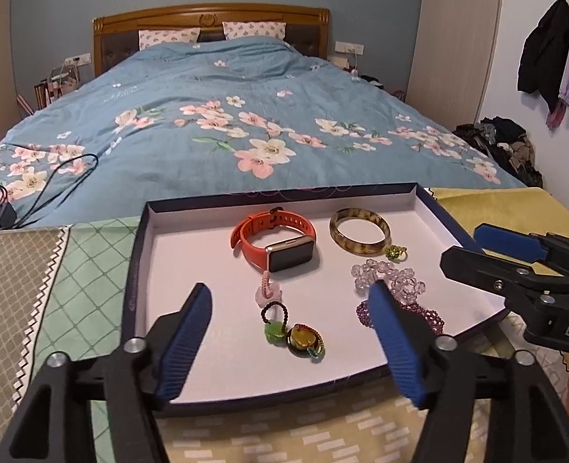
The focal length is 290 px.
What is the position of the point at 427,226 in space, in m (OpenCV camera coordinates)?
(0.163, -0.004, 0.305)

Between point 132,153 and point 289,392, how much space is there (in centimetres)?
50.8

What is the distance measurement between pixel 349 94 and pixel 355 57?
4.377ft

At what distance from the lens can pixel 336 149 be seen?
64.0 cm

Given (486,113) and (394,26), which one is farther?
(394,26)

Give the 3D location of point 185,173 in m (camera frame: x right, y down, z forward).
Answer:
(-0.165, -0.094, 0.457)

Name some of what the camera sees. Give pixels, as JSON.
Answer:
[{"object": "bangle", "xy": [360, 230]}, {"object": "orange watch", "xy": [275, 238]}, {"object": "tray", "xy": [190, 381]}]

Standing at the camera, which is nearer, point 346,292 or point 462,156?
point 346,292

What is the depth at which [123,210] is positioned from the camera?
386 millimetres

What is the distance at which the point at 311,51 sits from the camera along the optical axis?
1889mm

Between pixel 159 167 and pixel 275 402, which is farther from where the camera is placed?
pixel 159 167

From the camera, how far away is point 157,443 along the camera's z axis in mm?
43

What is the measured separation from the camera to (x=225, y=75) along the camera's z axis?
3.777 feet

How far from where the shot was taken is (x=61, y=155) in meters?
0.60

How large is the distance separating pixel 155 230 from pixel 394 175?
0.46 meters

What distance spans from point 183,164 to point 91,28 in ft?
7.13

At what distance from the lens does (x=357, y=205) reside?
0.31 metres

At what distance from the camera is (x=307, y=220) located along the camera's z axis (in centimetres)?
26.8
